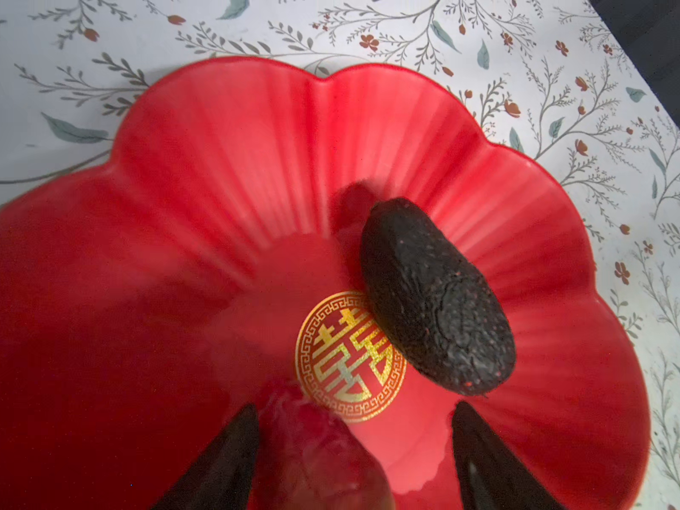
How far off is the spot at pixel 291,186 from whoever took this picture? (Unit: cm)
The camera is 14.6 centimetres from the spot at pixel 291,186.
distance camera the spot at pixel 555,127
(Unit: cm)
23.8 centimetres from the camera.
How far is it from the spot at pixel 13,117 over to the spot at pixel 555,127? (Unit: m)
Best guess: 0.355 metres.
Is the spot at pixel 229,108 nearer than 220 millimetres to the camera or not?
Yep
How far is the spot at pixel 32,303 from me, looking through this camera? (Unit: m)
Approximately 0.089 metres.
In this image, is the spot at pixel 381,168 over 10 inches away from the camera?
Nope
